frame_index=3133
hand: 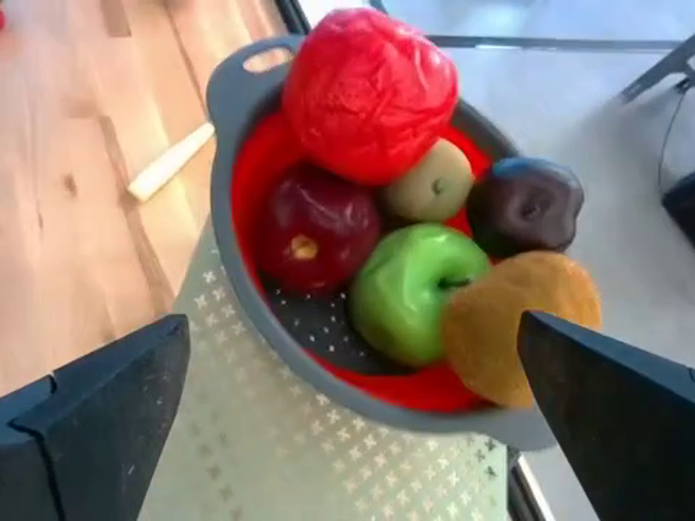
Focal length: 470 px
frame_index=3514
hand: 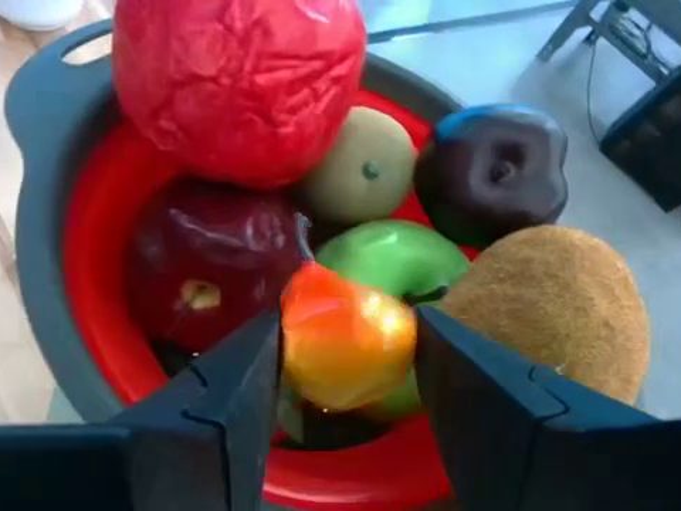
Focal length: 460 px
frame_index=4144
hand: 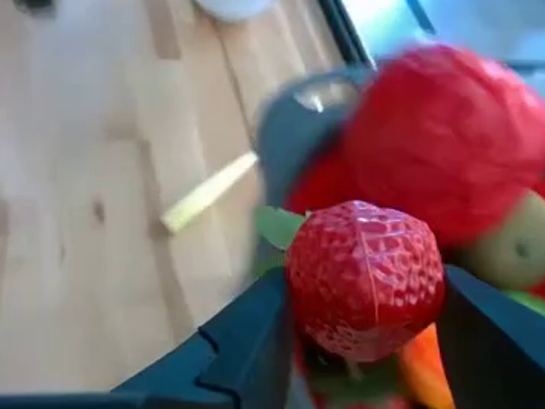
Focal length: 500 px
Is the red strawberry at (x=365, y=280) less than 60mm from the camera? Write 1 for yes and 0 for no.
0

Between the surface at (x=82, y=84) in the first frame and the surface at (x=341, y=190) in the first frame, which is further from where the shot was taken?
surface at (x=82, y=84) in the first frame

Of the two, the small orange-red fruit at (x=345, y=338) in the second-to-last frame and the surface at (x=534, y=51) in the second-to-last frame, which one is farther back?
surface at (x=534, y=51) in the second-to-last frame

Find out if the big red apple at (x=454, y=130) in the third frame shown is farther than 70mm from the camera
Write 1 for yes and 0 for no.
1

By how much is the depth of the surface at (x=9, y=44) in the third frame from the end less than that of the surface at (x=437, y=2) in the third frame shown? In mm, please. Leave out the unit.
1882

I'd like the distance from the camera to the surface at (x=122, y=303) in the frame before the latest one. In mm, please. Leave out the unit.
152

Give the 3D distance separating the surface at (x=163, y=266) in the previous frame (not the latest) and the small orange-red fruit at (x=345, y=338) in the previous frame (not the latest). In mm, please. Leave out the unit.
77

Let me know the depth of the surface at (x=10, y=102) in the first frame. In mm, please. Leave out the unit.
392

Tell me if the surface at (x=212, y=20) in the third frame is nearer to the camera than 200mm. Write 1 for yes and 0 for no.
0

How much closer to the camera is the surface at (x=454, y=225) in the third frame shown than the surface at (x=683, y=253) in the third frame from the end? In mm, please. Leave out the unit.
2103

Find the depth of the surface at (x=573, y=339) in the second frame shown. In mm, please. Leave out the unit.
114

